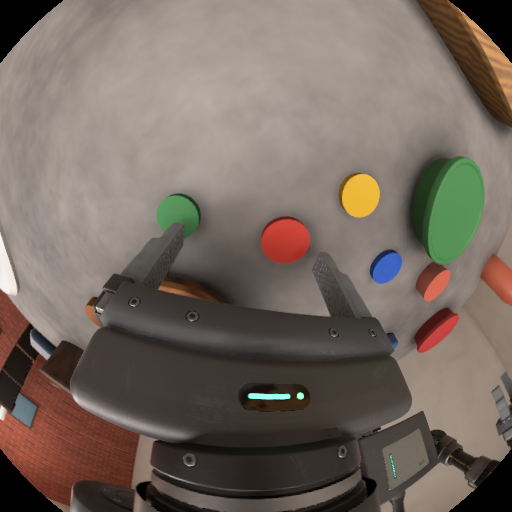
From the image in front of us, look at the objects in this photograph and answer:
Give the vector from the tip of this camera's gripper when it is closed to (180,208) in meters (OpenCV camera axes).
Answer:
(-0.060, -0.033, -0.003)

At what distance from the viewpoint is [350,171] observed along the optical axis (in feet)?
0.47

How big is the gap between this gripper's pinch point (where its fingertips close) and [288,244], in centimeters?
3.6

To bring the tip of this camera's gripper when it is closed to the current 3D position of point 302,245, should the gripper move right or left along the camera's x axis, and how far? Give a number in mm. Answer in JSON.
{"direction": "right", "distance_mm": 45}

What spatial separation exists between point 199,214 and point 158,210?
0.123 feet

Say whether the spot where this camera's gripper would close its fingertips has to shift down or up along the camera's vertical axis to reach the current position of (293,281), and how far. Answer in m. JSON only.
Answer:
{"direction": "down", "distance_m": 0.034}

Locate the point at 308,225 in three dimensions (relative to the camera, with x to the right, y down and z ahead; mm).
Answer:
(48, -28, 169)

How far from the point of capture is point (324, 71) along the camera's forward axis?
96 mm

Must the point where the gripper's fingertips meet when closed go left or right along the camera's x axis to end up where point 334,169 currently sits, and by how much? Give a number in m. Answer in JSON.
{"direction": "right", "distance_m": 0.069}

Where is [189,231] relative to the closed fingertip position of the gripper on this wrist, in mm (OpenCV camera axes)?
(-55, -15, 9)

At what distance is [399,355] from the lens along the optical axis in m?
0.35

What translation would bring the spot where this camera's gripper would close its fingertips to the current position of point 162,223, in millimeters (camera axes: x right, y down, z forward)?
(-80, -23, 4)

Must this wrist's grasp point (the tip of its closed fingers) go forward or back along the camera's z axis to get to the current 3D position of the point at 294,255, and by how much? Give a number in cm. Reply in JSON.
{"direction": "forward", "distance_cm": 2.3}

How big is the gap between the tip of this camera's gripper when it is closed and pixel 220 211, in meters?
0.04

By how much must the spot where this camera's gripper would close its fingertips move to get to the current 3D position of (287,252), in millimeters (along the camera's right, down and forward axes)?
(32, 3, 22)

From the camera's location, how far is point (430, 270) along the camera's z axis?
0.19m

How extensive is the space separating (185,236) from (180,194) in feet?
0.12

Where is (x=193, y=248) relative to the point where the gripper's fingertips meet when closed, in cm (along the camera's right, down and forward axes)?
(-5.7, -0.1, 2.7)

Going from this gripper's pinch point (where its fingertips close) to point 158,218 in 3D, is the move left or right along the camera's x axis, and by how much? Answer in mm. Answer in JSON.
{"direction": "left", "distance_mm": 83}

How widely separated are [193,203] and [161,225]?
3.7 cm
